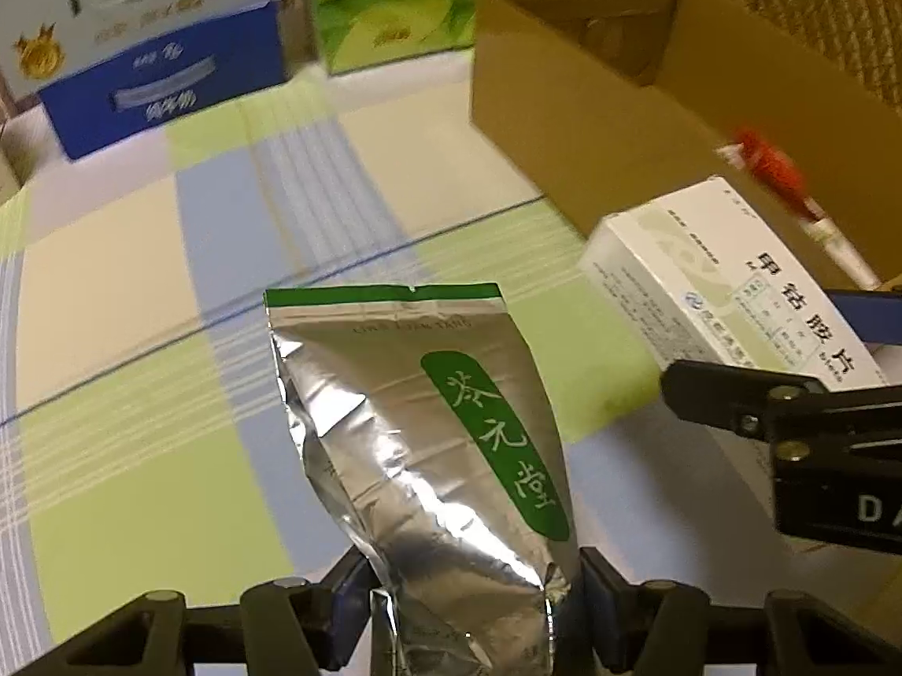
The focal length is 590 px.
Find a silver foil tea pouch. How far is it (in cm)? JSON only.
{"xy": [420, 449], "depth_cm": 13.5}
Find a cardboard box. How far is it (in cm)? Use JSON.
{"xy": [561, 72], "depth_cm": 30.9}
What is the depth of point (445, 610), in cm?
12.7
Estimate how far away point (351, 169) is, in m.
0.411
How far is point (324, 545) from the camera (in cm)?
27.6
